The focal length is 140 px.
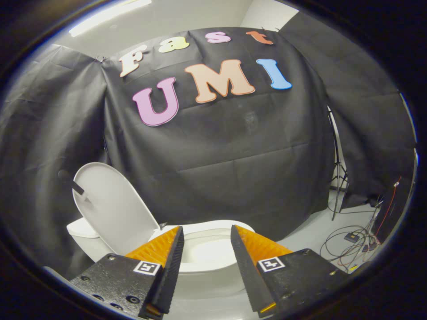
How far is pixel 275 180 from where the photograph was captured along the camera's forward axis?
665mm

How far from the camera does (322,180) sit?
2.127 ft

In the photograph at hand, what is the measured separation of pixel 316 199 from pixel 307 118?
1.769 ft

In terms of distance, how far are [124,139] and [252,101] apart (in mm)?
756

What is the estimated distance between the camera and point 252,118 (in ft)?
2.198

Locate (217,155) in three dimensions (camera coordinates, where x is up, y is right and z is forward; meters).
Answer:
(0.026, 0.020, 0.686)

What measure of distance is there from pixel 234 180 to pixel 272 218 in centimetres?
33.3

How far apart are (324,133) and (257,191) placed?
57.0 cm

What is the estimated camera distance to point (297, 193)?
0.659 metres

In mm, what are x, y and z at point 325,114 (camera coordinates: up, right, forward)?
(325, 690, 628)

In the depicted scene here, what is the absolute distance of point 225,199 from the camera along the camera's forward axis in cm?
68.8

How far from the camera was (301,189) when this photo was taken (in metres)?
0.656

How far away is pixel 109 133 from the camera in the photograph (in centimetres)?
68.2

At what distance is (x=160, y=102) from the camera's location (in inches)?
28.01
